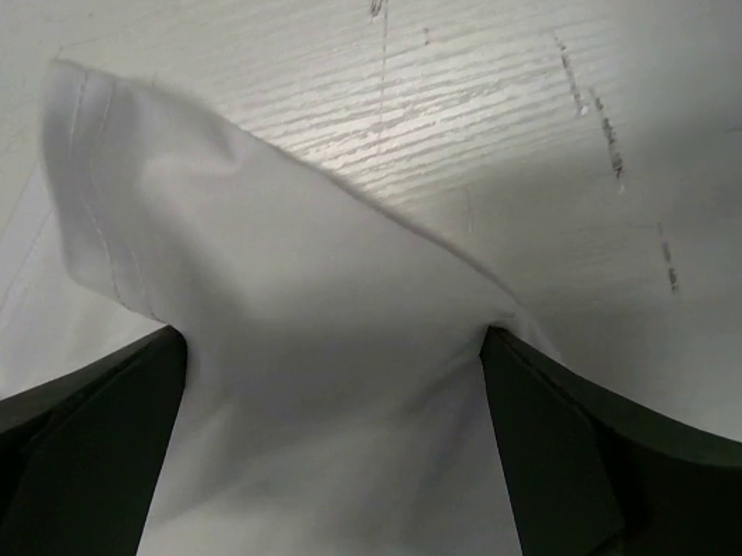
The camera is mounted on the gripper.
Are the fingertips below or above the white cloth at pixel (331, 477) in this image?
above
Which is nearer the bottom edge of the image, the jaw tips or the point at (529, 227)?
the jaw tips
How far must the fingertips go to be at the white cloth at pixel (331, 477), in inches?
1.7
